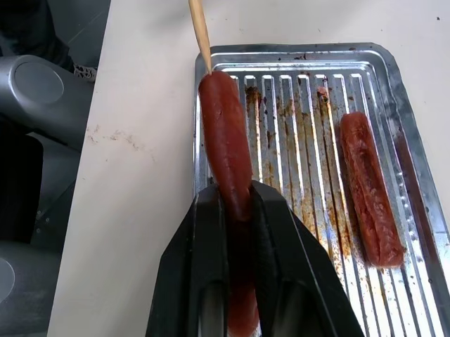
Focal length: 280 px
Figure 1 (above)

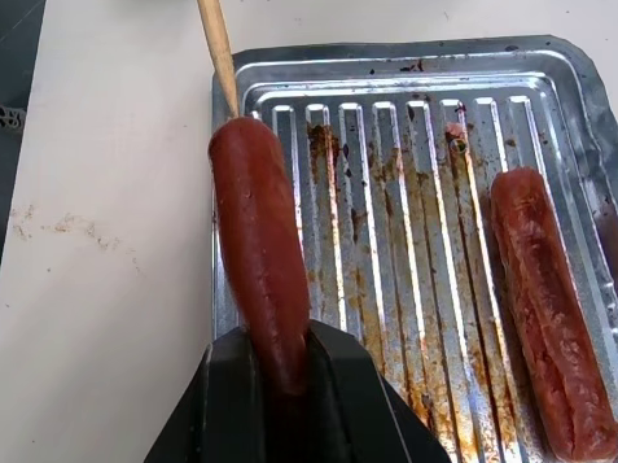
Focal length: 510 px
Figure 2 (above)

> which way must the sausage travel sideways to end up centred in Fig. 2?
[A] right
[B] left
[B]
